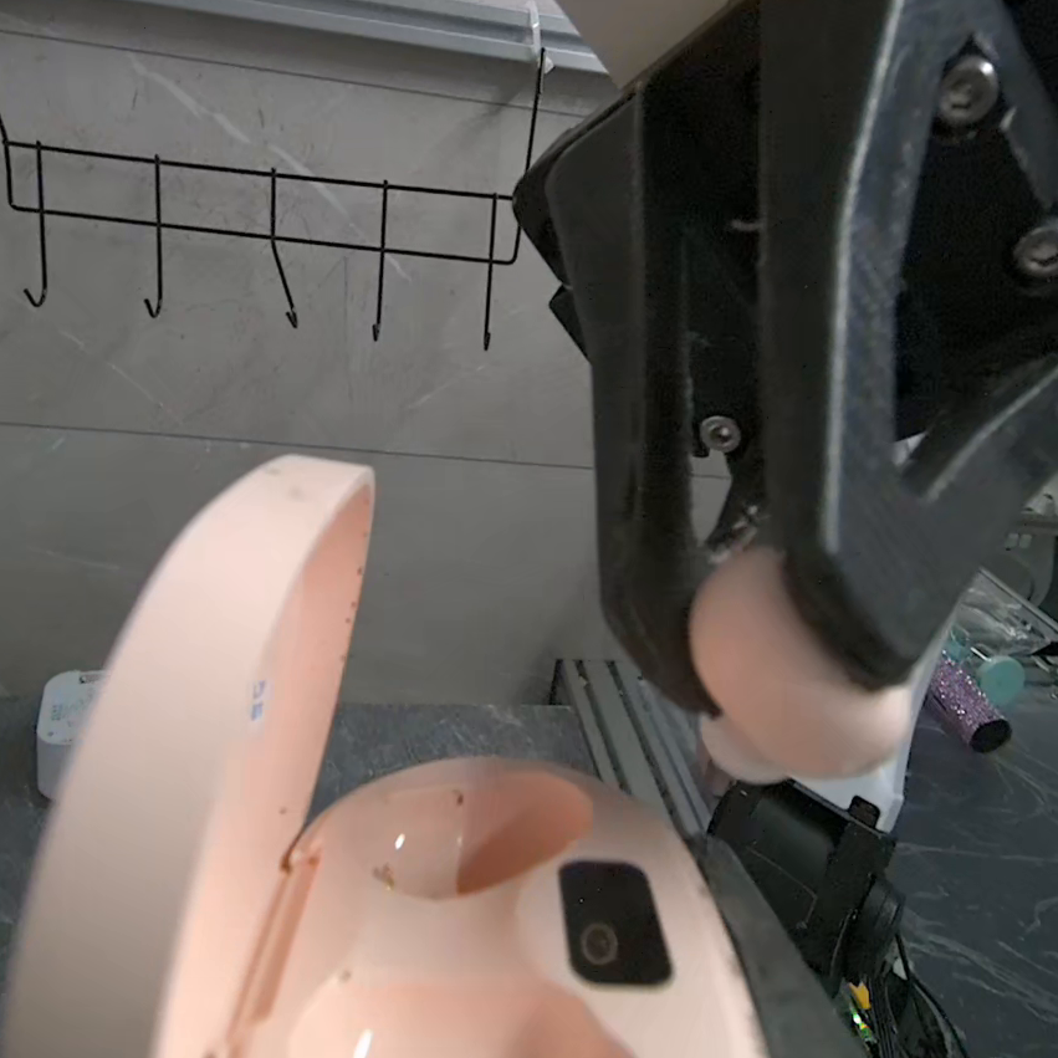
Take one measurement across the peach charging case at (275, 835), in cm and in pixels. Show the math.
Physical span ≈ 5.4 cm
Edges: (46, 832), (678, 841)
Apparent span = √((678 − 46)² + (841 − 832)²) = 632 px
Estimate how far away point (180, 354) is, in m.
0.629
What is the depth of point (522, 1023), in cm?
6.4
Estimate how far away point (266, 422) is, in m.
0.654
